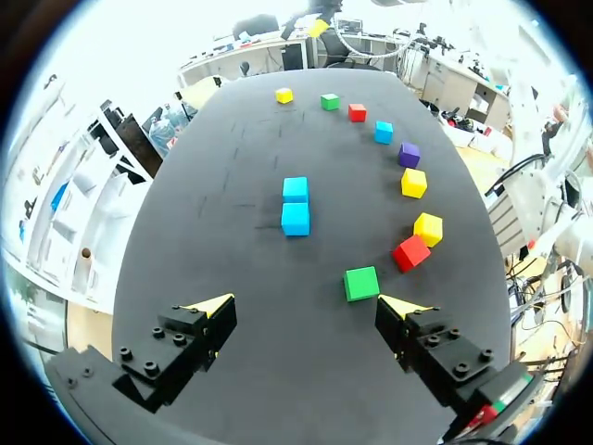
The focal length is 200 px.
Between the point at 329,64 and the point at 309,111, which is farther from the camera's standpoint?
the point at 329,64

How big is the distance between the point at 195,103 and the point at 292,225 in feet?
5.63

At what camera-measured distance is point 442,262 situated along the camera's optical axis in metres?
0.21

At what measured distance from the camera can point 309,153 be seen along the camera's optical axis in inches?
12.53

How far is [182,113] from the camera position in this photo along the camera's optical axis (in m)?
1.45

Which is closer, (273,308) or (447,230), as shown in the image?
(273,308)

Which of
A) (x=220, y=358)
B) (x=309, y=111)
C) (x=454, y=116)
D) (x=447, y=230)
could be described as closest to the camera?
(x=220, y=358)

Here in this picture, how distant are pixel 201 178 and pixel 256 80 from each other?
20.00 inches

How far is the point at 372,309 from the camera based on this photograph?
0.647ft

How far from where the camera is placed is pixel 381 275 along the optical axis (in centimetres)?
21.4

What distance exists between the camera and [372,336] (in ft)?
0.60

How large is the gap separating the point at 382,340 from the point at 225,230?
9.73 inches

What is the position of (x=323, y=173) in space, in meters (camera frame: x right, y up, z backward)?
(0.029, 0.082, -0.293)

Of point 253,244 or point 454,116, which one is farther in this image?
point 454,116

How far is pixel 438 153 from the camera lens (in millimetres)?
304

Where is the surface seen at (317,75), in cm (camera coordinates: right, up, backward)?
(4.2, 51.8, -52.1)

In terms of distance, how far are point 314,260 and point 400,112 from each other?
41.6cm

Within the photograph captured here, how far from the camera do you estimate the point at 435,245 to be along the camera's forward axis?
0.22 meters

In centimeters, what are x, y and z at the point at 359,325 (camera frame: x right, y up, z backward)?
(6.0, -10.9, -19.0)

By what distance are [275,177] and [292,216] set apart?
0.10 m

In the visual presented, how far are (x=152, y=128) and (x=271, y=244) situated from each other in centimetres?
208.9

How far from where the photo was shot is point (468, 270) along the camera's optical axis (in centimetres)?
19.8

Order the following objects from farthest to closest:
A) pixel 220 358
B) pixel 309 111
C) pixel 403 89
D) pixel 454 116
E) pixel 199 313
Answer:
pixel 454 116 → pixel 403 89 → pixel 309 111 → pixel 220 358 → pixel 199 313
